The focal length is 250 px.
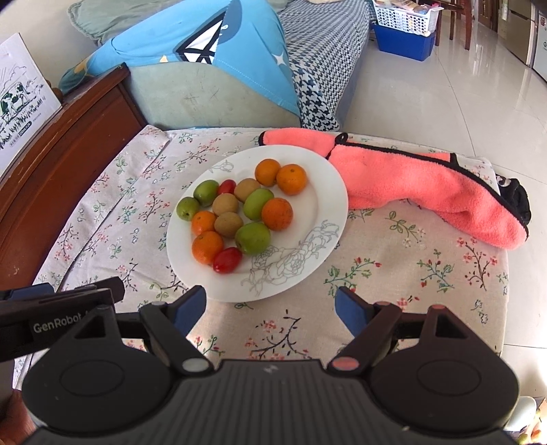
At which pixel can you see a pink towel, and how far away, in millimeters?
(427, 192), 211 millimeters

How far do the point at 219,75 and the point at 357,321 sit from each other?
0.378m

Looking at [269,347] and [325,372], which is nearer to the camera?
[325,372]

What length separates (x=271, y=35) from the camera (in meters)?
0.274

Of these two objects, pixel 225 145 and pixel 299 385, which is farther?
pixel 225 145

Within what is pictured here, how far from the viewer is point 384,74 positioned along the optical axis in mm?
1080

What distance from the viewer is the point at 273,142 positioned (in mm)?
324

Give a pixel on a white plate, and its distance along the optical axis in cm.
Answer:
(318,205), 25.6 cm

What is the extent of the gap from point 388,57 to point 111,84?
1585 millimetres

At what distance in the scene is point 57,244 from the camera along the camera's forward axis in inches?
11.86

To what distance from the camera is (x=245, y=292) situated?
220 millimetres

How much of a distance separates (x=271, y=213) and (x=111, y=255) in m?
0.237

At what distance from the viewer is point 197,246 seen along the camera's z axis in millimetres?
245

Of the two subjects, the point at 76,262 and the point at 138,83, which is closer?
the point at 76,262

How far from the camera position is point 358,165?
0.257 meters

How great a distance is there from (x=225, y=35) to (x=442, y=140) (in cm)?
82.8

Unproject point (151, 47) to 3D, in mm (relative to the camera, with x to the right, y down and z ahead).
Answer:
(-195, -301, 307)

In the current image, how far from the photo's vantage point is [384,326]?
73mm

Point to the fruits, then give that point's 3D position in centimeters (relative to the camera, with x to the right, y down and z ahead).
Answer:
(229,224), at (-4.0, -0.6, 25.1)

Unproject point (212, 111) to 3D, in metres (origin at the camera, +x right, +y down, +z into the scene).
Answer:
(-0.100, -0.207, 0.403)
